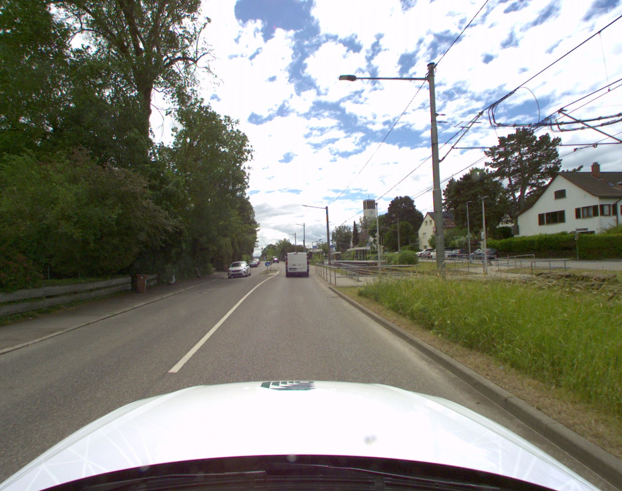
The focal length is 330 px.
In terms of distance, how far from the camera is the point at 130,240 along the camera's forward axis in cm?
1351

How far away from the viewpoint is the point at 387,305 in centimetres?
875

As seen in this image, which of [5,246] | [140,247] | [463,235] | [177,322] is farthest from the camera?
[463,235]

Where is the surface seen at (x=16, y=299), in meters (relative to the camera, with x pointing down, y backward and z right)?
(1.49, -8.37, -8.30)

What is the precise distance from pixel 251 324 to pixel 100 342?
121 inches

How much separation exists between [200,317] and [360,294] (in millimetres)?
5833

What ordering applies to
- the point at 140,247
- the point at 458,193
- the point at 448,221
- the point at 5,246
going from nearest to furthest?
the point at 5,246 < the point at 140,247 < the point at 458,193 < the point at 448,221

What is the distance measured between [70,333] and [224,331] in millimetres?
3769

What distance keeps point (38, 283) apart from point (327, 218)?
41.0m

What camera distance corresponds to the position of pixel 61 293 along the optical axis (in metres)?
10.4

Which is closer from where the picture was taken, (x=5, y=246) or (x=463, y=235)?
(x=5, y=246)

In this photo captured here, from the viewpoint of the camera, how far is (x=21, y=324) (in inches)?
301

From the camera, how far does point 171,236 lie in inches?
688

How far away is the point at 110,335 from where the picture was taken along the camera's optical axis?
648cm

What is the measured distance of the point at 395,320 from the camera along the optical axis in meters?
7.26

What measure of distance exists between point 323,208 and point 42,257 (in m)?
40.8

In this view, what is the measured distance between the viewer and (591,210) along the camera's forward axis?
127 feet

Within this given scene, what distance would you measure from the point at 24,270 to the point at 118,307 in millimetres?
2840

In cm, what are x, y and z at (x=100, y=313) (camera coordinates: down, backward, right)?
(204, -929, -644)

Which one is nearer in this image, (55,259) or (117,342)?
(117,342)

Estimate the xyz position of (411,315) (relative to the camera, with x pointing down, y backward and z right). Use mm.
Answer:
(1525, -7318, 2159)

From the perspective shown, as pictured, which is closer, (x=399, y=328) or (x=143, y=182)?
(x=399, y=328)

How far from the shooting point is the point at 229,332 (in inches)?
258
